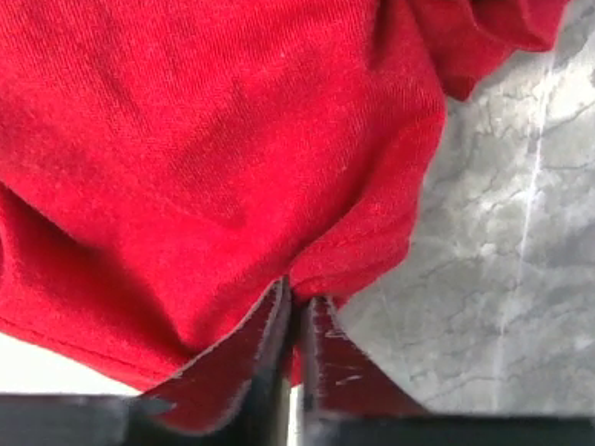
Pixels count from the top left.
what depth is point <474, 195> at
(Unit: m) That's 0.164 metres.
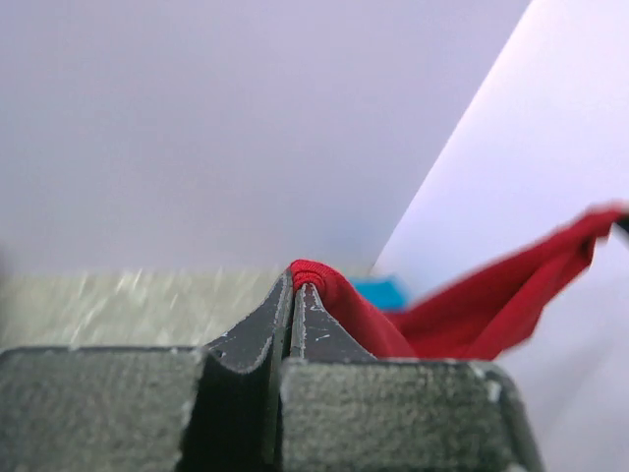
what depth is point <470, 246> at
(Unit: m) That's 0.937 metres.
